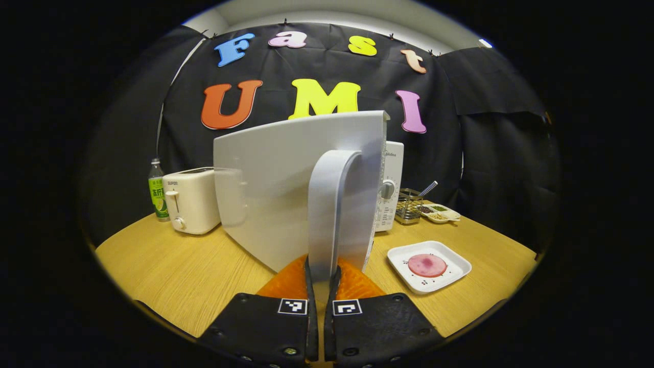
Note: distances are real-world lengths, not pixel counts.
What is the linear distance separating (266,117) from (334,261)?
0.729 meters

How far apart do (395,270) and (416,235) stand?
0.184 m

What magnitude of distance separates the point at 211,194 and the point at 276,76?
0.695 metres

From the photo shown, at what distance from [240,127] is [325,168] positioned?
705 mm

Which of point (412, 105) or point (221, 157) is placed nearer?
point (221, 157)

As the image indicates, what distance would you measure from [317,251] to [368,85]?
918 mm

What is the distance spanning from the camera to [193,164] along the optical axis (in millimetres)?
582

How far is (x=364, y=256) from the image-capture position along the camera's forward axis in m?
0.129

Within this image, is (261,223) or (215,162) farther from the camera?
(215,162)

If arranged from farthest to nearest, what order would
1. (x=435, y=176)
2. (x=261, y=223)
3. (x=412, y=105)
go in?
(x=435, y=176)
(x=412, y=105)
(x=261, y=223)

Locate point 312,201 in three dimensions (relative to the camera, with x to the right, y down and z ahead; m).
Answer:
(-0.008, 0.010, 0.098)

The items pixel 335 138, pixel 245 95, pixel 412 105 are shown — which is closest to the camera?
pixel 335 138

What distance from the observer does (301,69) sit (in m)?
0.618

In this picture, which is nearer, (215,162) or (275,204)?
(275,204)

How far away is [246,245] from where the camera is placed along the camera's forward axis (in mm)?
239

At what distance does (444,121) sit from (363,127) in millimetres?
1090

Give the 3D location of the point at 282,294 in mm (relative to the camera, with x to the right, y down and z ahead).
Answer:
(-26, 74, 76)

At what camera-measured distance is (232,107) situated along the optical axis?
1.917ft

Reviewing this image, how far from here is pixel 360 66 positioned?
661 mm

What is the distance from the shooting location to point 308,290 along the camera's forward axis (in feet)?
0.270

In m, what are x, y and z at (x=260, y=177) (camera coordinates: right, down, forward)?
(-0.072, -0.011, 0.170)

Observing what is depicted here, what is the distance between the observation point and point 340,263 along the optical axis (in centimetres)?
11.7

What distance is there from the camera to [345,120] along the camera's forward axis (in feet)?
0.369
